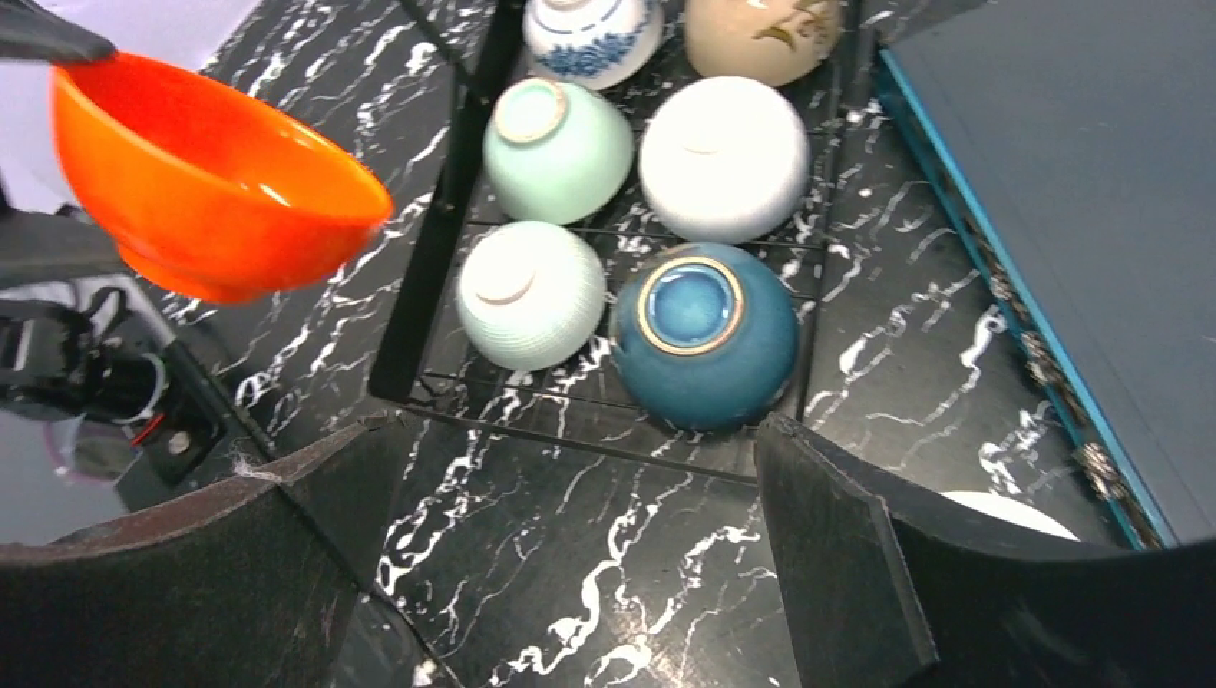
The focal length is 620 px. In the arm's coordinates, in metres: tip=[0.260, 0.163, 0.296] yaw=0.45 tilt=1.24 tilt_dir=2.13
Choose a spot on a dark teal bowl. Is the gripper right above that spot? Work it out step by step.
Dark teal bowl: pixel (703, 328)
Spot straight below the gripper: (721, 520)
Offset right in the image ≈ 0.009 m, ignoring height (the point only appears left of the landing spot because of the viewpoint)
Offset up in the image ≈ 0.096 m
Image right, in the arm's axes = (cos(yaw), sin(yaw)) = (cos(0.45), sin(0.45)) = (0.900, 0.435)
Image up, in the arm's axes = (-sin(yaw), cos(yaw)) = (-0.435, 0.900)
Move = offset right · image right + offset up · image up = 0.009 · (0.900, 0.435) + 0.096 · (-0.435, 0.900) = (-0.034, 0.090) m
Target = tip + move = (0.260, 0.163) + (-0.034, 0.090) = (0.226, 0.253) m
Distance to move = √((-0.034)² + 0.090²) = 0.096 m
Lined up (within 0.02 m)? 0.096 ≥ 0.02, so no
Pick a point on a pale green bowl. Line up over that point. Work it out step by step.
Pale green bowl: pixel (559, 135)
Spot straight below the gripper: (721, 520)
Offset right in the image ≈ -0.083 m
Offset up in the image ≈ 0.256 m
Image right, in the arm's axes = (cos(yaw), sin(yaw)) = (cos(0.45), sin(0.45)) = (0.900, 0.435)
Image up, in the arm's axes = (-sin(yaw), cos(yaw)) = (-0.435, 0.900)
Move = offset right · image right + offset up · image up = -0.083 · (0.900, 0.435) + 0.256 · (-0.435, 0.900) = (-0.186, 0.194) m
Target = tip + move = (0.260, 0.163) + (-0.186, 0.194) = (0.074, 0.357) m
Distance to move = √((-0.186)² + 0.194²) = 0.269 m
Lined up before the move (within 0.02 m)? 0.269 ≥ 0.02, so no
